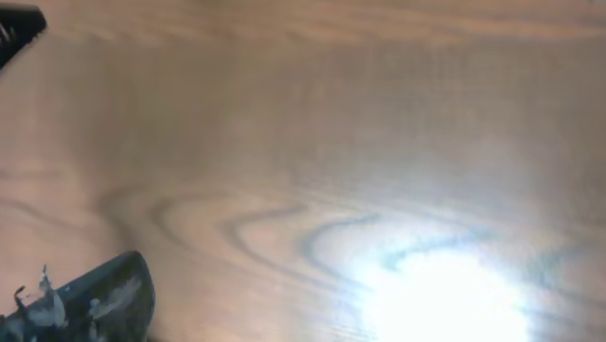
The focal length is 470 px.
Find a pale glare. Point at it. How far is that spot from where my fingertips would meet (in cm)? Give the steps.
Where the fingertips would meet: at (373, 293), depth: about 9.5 cm
Pale glare: at (445, 319), depth: about 45.7 cm
Ahead = object depth - fingertip depth = 45.7 - 9.5 = 36.2 cm
Right of the fingertips: about 6.9 cm
Down from the fingertips: about 15.9 cm
Total distance = sqrt(ahead^2 + right^2 + down^2) = sqrt(36.2^2 + 6.9^2 + 15.9^2) = 40.1 cm
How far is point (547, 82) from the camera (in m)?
0.43
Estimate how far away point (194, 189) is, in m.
0.56
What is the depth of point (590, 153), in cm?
42.0
